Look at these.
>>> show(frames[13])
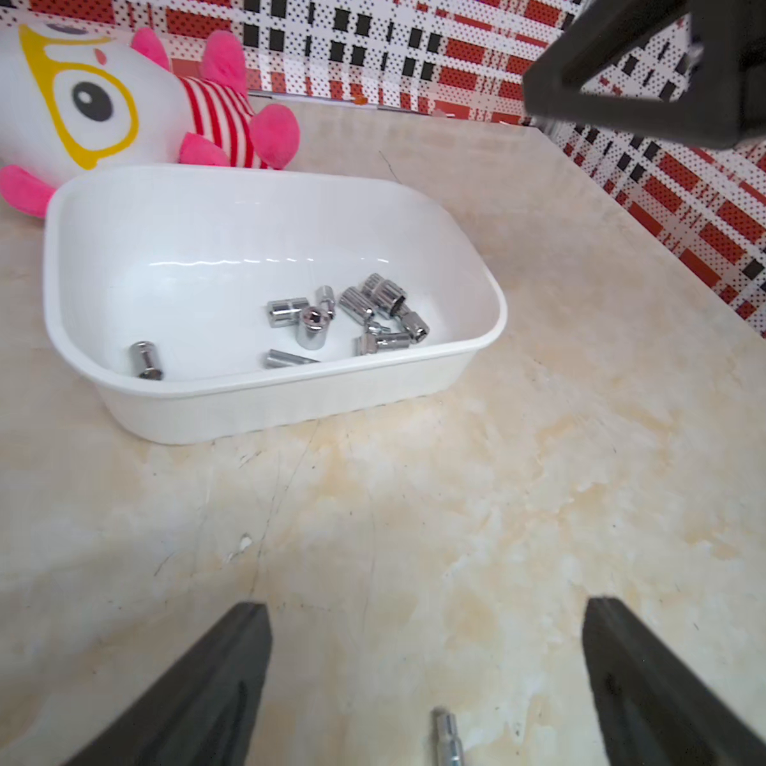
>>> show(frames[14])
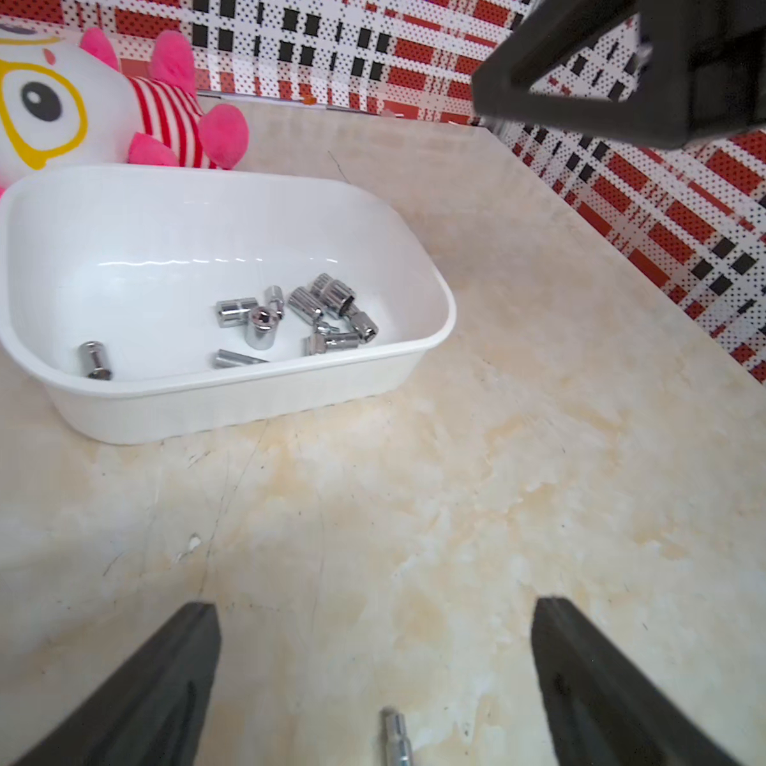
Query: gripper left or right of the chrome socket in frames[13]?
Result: right
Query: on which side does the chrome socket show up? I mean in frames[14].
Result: left
